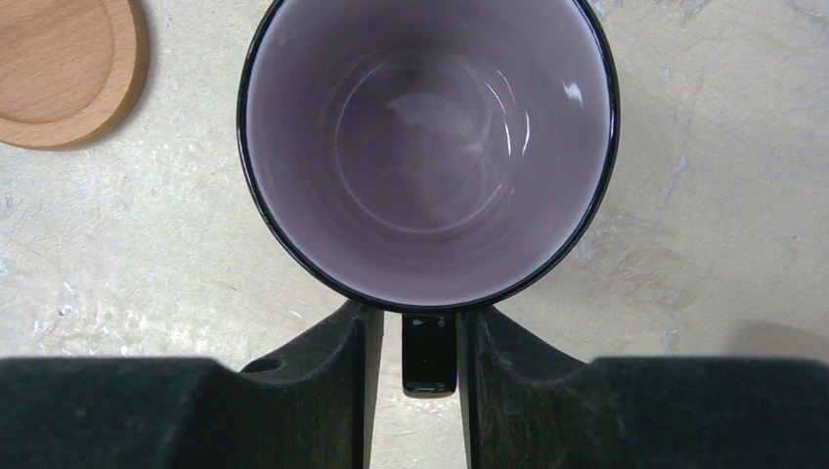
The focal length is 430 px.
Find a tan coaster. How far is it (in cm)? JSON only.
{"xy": [73, 41], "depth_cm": 17.0}
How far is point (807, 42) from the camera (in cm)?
19.0
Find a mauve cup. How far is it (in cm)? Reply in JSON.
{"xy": [430, 106], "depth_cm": 17.2}
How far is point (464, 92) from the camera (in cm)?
16.7
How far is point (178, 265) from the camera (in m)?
0.194
